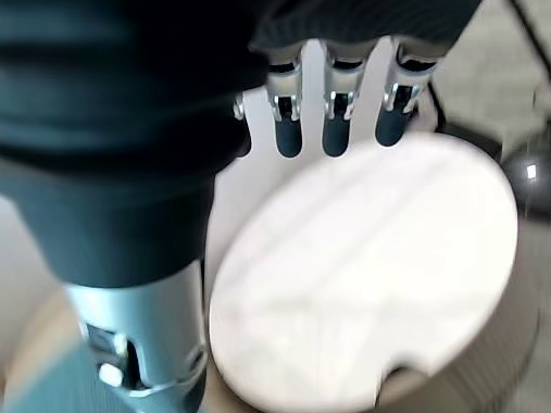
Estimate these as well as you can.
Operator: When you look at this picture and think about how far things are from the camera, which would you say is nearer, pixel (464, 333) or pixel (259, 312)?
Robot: pixel (464, 333)
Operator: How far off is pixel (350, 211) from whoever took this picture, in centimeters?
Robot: 61.4 cm
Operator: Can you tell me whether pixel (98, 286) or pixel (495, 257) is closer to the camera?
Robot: pixel (98, 286)
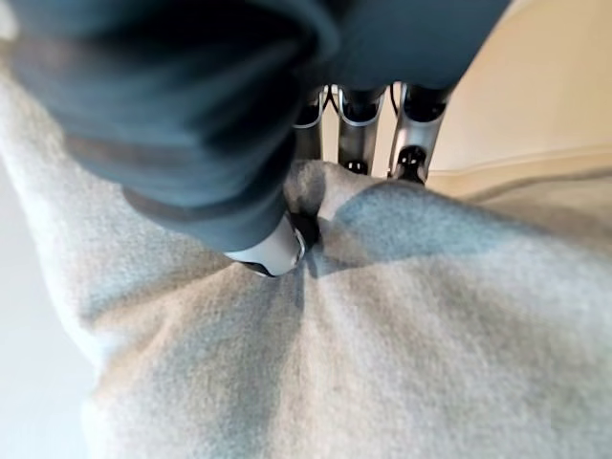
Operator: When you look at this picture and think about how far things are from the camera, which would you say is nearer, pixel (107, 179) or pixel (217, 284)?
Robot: pixel (107, 179)
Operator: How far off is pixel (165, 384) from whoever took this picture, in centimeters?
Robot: 9.0 cm
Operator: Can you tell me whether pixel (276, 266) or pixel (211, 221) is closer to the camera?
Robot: pixel (211, 221)
